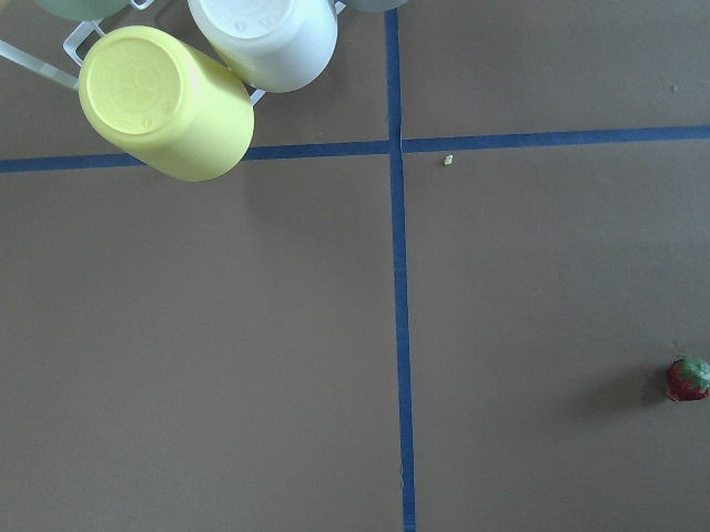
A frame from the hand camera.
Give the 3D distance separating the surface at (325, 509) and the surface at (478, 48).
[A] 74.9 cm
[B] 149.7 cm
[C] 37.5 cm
[C]
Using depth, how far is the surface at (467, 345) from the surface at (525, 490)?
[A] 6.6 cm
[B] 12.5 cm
[B]
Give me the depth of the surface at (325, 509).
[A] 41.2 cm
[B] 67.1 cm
[A]
